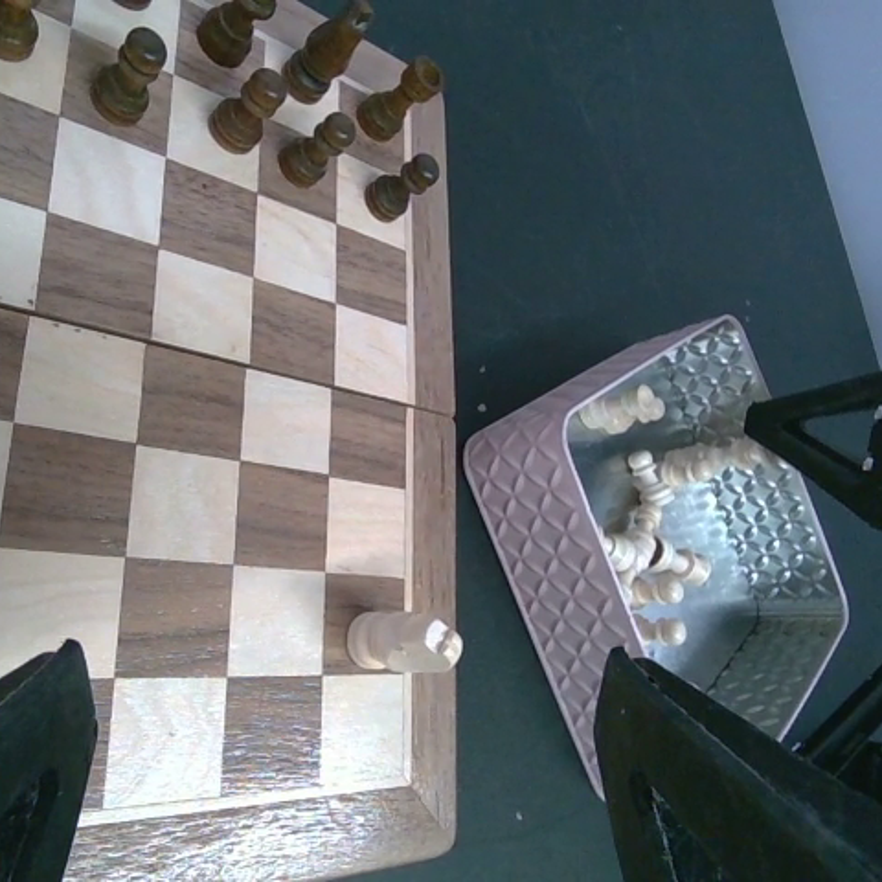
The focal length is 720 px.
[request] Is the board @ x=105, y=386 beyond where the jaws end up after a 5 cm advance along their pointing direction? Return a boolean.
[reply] true
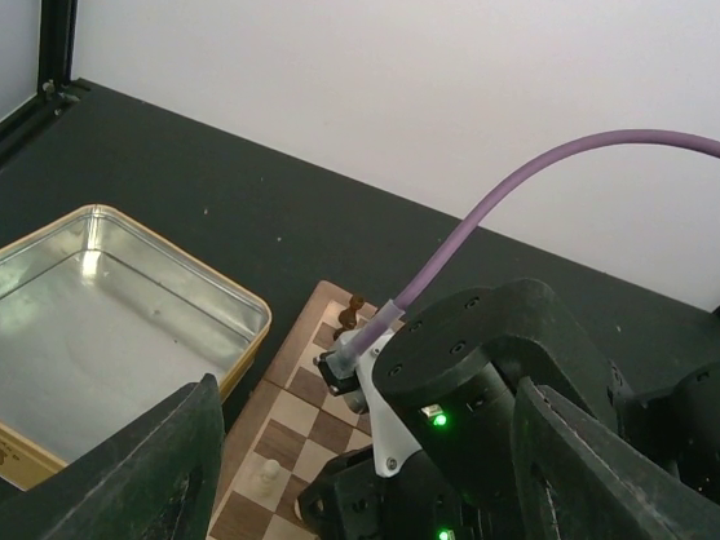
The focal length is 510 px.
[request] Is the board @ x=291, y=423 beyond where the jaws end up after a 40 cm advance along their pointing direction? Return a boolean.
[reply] false
